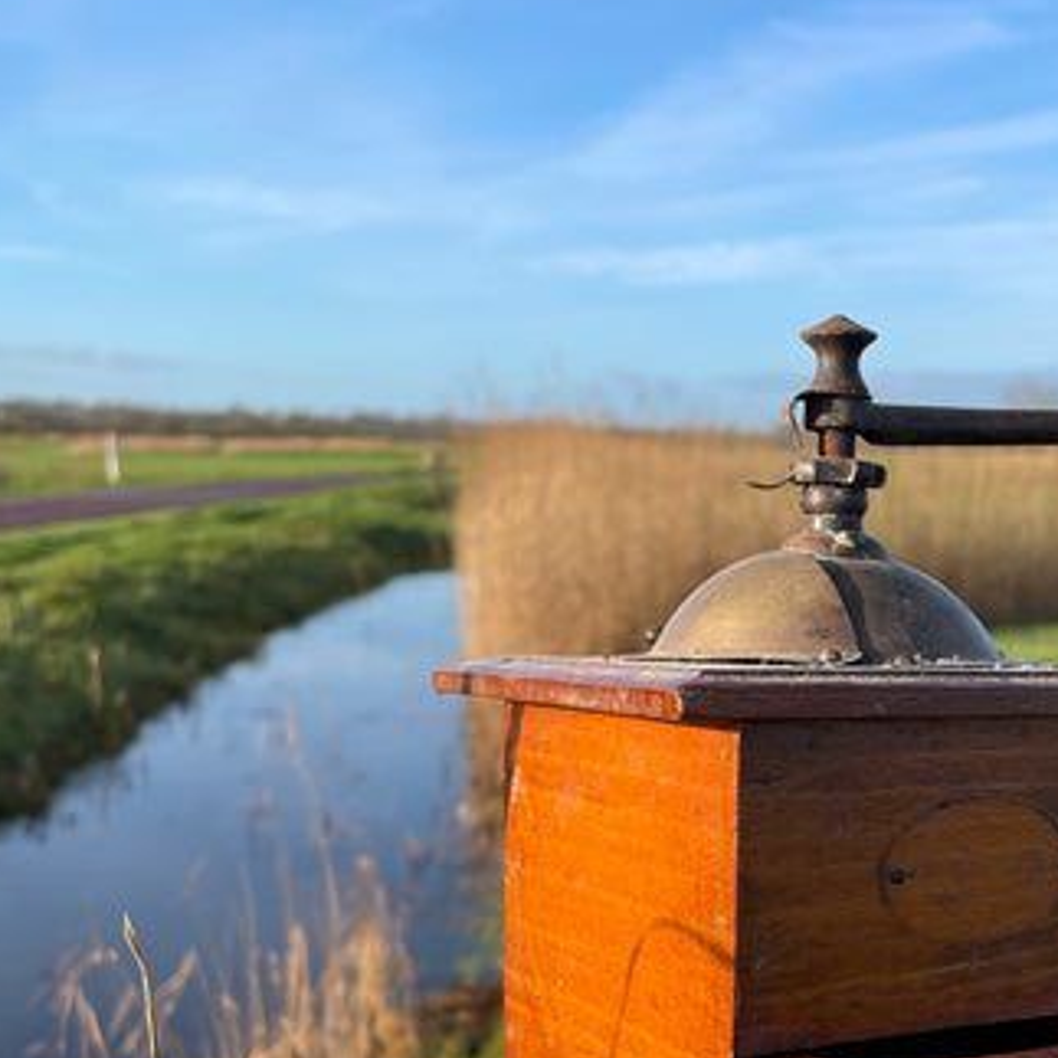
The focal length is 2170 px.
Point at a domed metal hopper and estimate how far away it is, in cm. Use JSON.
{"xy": [827, 614], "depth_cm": 47.1}
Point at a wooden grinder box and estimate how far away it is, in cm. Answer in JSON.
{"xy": [899, 879], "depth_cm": 44.3}
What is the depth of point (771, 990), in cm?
42.7
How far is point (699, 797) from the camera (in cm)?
43.4
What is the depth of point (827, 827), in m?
0.432
